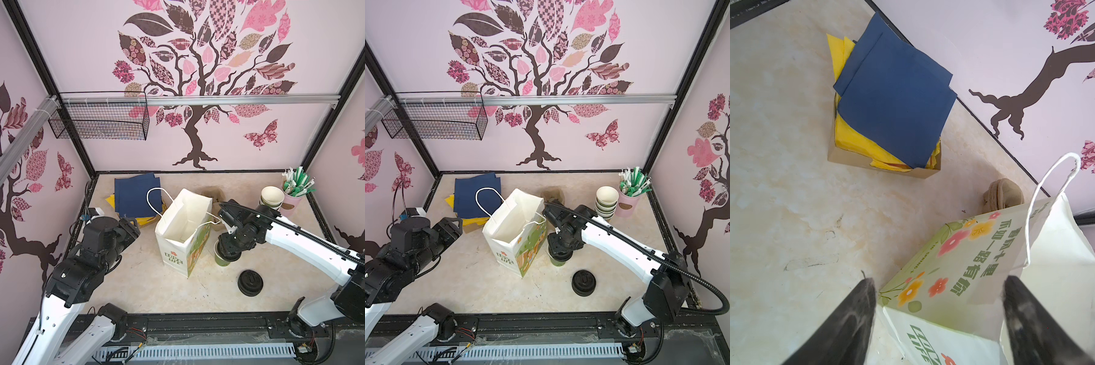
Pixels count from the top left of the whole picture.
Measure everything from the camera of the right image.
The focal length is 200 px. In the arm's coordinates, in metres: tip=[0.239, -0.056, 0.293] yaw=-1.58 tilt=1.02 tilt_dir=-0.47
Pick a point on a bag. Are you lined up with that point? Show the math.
Bag: at (974, 268)
Where the gripper would land if lowered vertically: (824, 275)
Offset right in the image ≈ 0.129 m
Offset up in the image ≈ 0.008 m
Image right, in the arm's axes = (cos(yaw), sin(yaw)) = (cos(-1.58), sin(-1.58)) = (-0.009, -1.000)
Image up, in the arm's axes = (-sin(yaw), cos(yaw)) = (1.000, -0.009)
Move = offset right · image right + offset up · image up = 0.129 · (-0.009, -1.000) + 0.008 · (1.000, -0.009) = (0.007, -0.129) m
New position = tip + move = (0.239, -0.056) + (0.007, -0.129) = (0.246, -0.185) m
Length of the move = √(0.007² + (-0.129)²) = 0.129 m
Lined up (within 0.02 m)? 0.129 ≥ 0.02, so no
